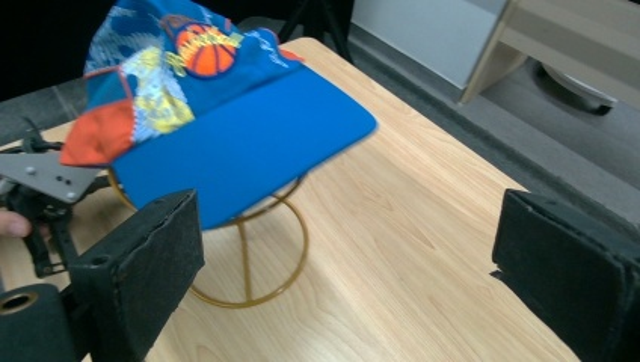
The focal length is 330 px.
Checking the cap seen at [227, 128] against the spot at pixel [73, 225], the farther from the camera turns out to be the spot at pixel [73, 225].
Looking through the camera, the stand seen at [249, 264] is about 38.0 cm away.
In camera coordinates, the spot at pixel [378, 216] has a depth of 43.3 cm.
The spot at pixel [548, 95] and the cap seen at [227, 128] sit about 197.7 cm from each other.
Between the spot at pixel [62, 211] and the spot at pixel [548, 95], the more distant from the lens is the spot at pixel [548, 95].
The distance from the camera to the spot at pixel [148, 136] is 18.8 cm.
